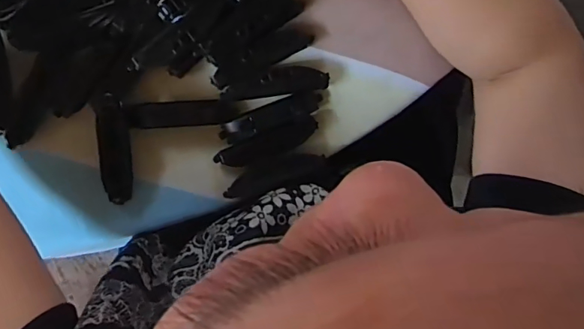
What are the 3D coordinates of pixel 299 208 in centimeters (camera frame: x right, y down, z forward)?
(0.6, 3.2, 34.5)

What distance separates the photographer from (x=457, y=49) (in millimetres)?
364

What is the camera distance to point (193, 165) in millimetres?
371

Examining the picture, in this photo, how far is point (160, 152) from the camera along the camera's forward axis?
368 millimetres

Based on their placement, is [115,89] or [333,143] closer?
[115,89]

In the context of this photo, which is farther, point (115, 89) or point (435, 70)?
point (435, 70)

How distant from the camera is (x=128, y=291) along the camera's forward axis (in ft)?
0.92

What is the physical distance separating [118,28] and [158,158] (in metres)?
0.10

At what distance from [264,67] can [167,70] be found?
0.07m

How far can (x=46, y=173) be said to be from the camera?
0.35 metres

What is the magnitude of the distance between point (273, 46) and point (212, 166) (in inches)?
4.03

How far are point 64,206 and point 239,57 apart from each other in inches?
6.76

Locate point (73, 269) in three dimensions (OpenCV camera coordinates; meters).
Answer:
(-0.234, 0.112, 0.510)

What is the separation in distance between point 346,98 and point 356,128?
0.03 m

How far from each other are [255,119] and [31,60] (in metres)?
0.16

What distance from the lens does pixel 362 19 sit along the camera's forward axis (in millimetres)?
372

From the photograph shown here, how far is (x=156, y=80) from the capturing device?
354mm

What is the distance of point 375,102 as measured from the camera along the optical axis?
0.38 meters

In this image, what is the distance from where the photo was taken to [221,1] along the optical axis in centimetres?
32.7

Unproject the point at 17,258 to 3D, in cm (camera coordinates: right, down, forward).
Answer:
(-15.1, 5.2, 26.3)
